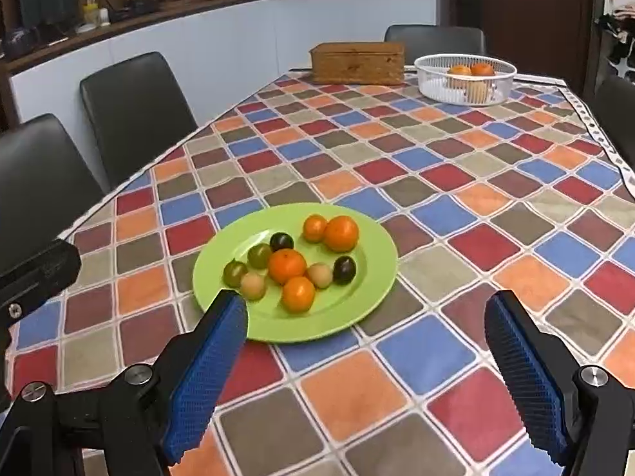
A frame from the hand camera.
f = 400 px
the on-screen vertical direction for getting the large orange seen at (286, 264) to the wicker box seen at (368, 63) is up
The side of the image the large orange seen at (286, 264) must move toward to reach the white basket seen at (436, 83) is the right.
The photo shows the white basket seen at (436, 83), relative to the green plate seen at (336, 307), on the right.
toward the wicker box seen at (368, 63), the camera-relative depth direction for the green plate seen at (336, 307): farther
